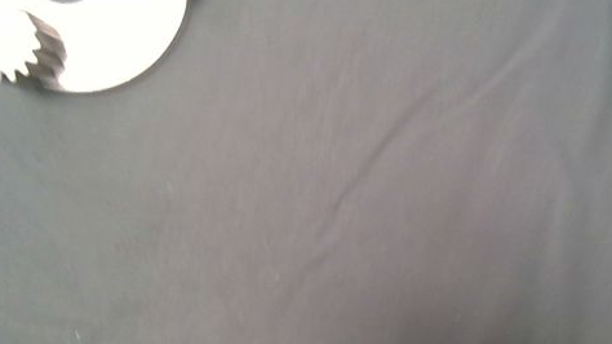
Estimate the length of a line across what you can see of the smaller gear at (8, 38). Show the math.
True size ≈ 3.7 cm
Endpoints: (8, 12), (8, 80)
Apparent size = 80 - 12 = 68 px
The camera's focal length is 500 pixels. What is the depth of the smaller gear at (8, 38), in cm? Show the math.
Depth = focal length * true size / apparent size = 500 * 3.7 / 68 = 27.2 cm
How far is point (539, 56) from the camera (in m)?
0.306
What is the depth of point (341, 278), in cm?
31.9
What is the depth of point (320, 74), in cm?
30.5
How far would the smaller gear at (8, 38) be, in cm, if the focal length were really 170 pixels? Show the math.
Depth = focal length * true size / apparent size = 170 * 3.7 / 68 = 9.2 cm
